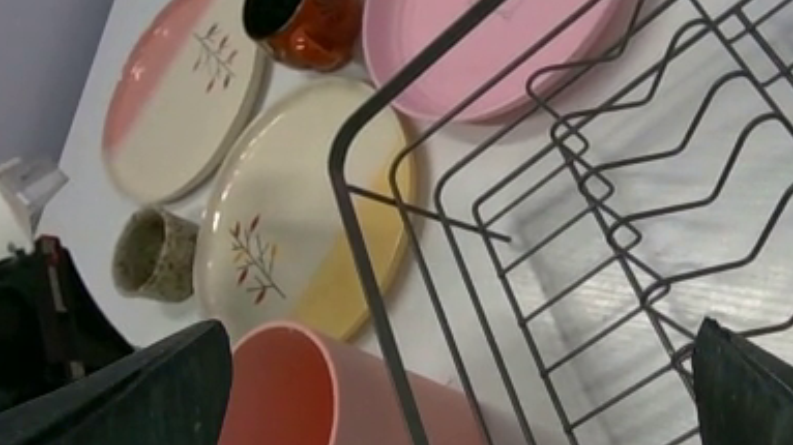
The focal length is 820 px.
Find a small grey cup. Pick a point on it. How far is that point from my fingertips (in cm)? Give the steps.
Where the fingertips would meet: pixel (457, 343), depth ≈ 14.9 cm
Small grey cup: pixel (156, 253), depth ≈ 64.3 cm
Ahead = object depth - fingertip depth = 64.3 - 14.9 = 49.4 cm
Right of the fingertips ≈ -25.6 cm
Down from the fingertips ≈ -0.9 cm
Total distance = √(ahead² + right² + down²) = √(49.4² + (-25.6)² + (-0.9)²) = 55.6 cm
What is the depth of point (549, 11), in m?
0.48
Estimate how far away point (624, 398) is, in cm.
39.0
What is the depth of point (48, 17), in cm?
84.1
